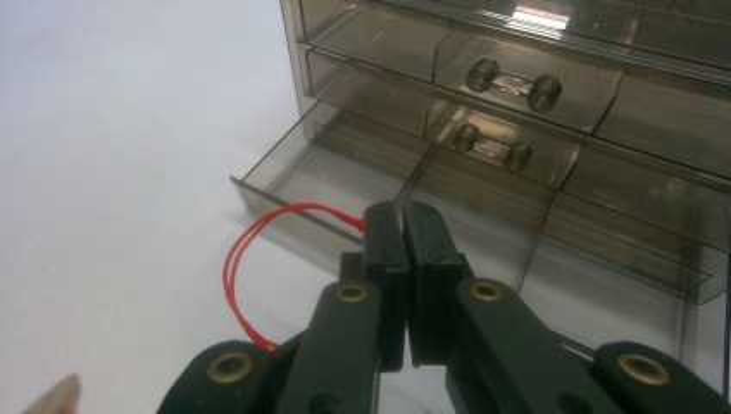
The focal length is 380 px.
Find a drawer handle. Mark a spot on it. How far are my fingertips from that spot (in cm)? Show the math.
Where the fingertips would meet: pixel (394, 228), depth ≈ 11.2 cm
Drawer handle: pixel (542, 90), depth ≈ 14.1 cm
Forward = object depth - fingertip depth = 14.1 - 11.2 = 2.9 cm
Right of the fingertips ≈ 5.8 cm
Down from the fingertips ≈ -5.1 cm
Total distance = sqrt(forward^2 + right^2 + down^2) = sqrt(2.9^2 + 5.8^2 + (-5.1)^2) = 8.2 cm
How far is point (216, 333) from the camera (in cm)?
17.5
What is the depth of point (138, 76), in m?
0.300
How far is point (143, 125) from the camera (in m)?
0.265
